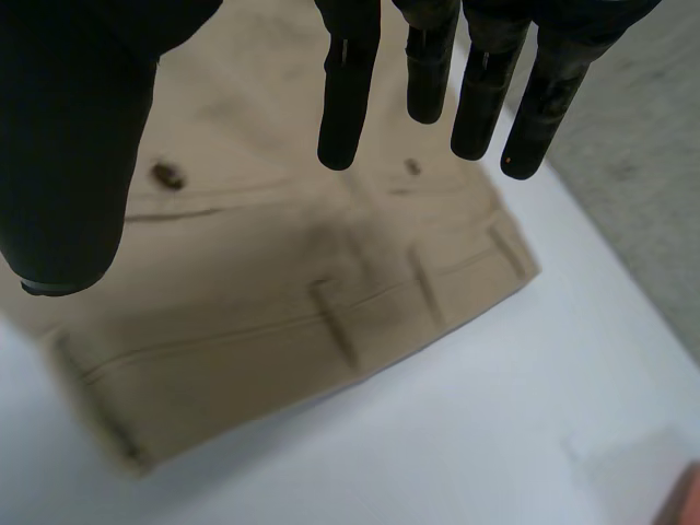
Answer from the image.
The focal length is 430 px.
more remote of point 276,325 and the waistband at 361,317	The waistband at 361,317.
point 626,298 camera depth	53.2 centimeters.
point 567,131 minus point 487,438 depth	36.7 centimeters.
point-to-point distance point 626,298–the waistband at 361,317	44.0 centimeters.
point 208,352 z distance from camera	18.9 centimeters.
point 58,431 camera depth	14.4 centimeters.
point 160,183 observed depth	22.1 centimeters.
